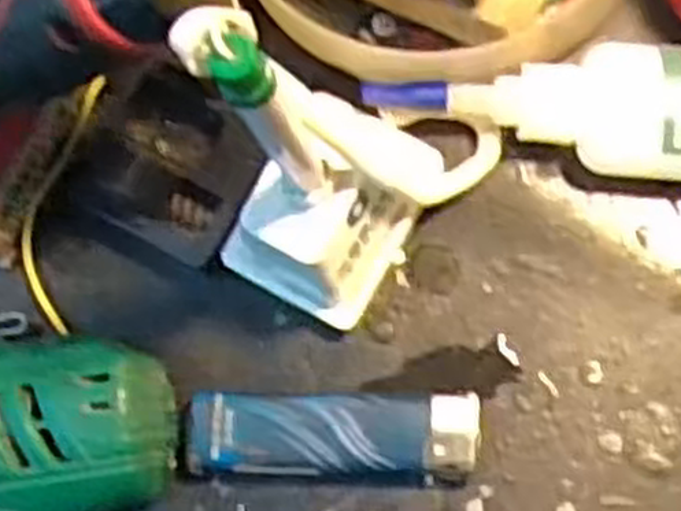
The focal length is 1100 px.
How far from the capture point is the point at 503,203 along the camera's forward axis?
325 millimetres

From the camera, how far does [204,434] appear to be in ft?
1.03

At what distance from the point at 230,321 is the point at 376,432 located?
5.6cm

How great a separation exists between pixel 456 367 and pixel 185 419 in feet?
0.26

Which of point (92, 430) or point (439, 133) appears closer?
point (92, 430)

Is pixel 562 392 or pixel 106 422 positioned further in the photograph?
pixel 562 392

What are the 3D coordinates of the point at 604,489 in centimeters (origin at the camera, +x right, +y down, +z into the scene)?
(7.5, 6.6, 30.7)

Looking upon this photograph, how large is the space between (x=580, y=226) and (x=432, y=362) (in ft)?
0.20

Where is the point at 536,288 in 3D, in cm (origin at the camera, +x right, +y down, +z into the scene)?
(5.8, 1.0, 32.1)

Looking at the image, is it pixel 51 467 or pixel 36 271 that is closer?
pixel 51 467

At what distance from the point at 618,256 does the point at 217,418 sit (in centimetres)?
12.6

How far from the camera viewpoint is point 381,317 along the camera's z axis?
1.065ft

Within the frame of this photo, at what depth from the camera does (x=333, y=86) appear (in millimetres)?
331

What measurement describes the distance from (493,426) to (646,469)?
45 millimetres

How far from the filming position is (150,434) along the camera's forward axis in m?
0.29

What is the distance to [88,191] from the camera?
0.33 metres

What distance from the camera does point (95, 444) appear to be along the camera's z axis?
0.28 m

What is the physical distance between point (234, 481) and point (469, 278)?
0.09 m

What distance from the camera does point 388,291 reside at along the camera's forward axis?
1.068 feet

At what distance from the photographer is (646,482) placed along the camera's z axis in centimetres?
30.7

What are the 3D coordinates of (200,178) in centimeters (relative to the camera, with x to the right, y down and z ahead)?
(-4.1, -2.3, 33.1)
